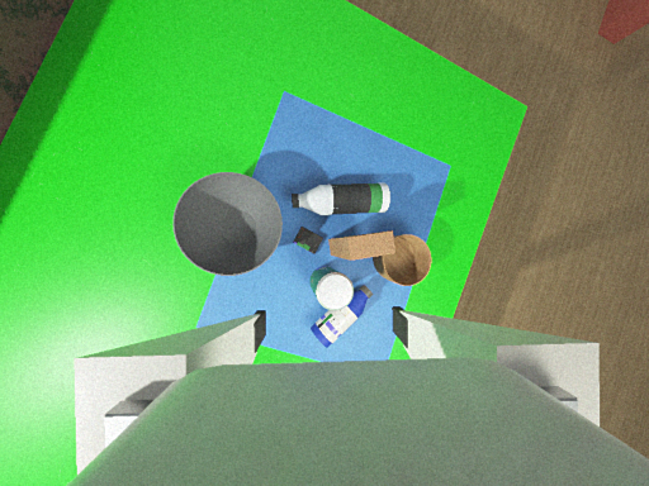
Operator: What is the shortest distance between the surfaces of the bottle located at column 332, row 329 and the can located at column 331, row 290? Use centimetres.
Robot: ~1.4cm
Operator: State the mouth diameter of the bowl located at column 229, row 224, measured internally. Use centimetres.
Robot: ~17.4cm
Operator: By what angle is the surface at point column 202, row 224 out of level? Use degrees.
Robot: ~53°
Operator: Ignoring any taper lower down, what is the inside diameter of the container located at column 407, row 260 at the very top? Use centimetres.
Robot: ~10.3cm
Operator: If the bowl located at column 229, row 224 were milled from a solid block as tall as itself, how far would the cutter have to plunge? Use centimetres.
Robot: ~8.6cm
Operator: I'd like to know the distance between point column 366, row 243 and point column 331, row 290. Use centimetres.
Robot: ~10.3cm
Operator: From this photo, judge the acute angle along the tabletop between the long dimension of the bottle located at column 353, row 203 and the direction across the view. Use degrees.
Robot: ~4°
